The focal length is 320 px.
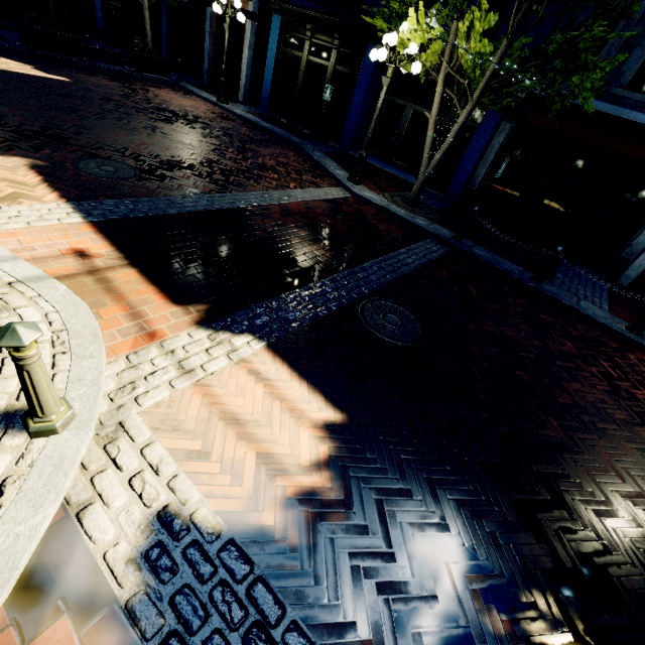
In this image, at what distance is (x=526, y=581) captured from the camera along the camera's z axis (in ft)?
7.83

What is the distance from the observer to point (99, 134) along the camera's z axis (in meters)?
7.12

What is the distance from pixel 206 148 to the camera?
8586mm

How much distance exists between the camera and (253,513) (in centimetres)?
222

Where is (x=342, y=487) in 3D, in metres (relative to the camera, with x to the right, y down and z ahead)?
(0.15, 1.30, 2.54)

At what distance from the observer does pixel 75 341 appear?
2.81 meters

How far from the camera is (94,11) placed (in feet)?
58.7

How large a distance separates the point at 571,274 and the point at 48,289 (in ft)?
35.8

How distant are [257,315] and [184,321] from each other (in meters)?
0.81

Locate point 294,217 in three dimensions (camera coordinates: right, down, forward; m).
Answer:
(-0.57, -2.15, 6.59)

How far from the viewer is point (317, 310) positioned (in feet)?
14.0

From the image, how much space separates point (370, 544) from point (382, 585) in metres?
0.23

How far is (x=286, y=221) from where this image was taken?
6312 mm

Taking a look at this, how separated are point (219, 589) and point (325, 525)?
0.75 metres

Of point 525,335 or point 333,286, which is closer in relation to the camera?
point 333,286

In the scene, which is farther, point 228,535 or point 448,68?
point 448,68

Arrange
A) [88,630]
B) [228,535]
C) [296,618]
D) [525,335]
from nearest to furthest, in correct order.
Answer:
[88,630] < [296,618] < [228,535] < [525,335]

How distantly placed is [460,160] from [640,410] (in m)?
9.51

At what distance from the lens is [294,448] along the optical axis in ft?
8.77

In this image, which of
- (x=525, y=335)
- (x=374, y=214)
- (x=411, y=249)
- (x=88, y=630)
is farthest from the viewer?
(x=374, y=214)

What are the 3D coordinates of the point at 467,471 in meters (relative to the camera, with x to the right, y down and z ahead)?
(1.34, 1.38, 2.99)

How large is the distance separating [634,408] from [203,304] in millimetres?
6106

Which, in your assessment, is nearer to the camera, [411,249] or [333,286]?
[333,286]
